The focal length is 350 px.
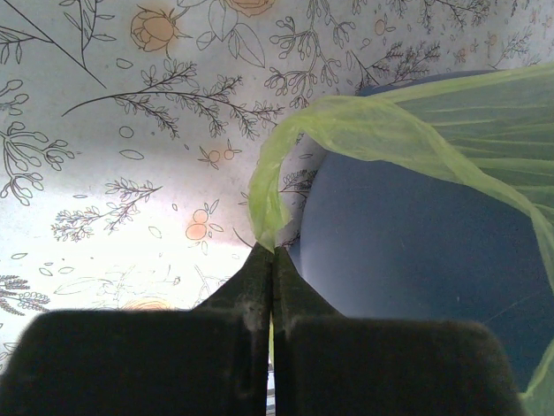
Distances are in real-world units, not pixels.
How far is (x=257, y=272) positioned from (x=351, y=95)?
16.4 centimetres

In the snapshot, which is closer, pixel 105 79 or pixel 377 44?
pixel 105 79

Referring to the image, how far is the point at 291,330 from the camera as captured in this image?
0.04 meters

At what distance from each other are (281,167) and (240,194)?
31mm

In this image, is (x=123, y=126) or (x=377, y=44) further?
(x=377, y=44)

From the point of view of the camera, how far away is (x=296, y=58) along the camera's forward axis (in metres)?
0.20

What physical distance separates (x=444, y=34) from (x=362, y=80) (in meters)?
0.08

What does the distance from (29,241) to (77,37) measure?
0.313ft

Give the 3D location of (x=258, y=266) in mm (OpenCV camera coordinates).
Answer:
(-6, 19, 113)

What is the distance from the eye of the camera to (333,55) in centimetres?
21.1

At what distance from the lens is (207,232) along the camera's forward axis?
0.698 ft

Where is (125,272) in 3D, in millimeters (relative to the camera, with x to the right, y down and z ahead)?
(-86, 36, 193)

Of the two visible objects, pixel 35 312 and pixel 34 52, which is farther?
pixel 35 312

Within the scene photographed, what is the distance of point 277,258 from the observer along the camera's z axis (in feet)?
0.41

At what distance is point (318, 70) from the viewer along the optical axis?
8.26 inches

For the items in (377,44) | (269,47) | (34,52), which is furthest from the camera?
(377,44)

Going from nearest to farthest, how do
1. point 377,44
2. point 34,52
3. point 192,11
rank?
point 34,52 < point 192,11 < point 377,44

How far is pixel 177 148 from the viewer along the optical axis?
0.603 feet

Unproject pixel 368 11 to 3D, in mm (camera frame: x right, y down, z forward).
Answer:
(56, -121, 212)

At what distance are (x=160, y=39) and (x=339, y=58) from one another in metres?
0.11

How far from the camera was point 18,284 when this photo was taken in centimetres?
16.4

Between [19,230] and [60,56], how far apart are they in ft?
0.27

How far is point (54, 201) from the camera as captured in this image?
0.16 m
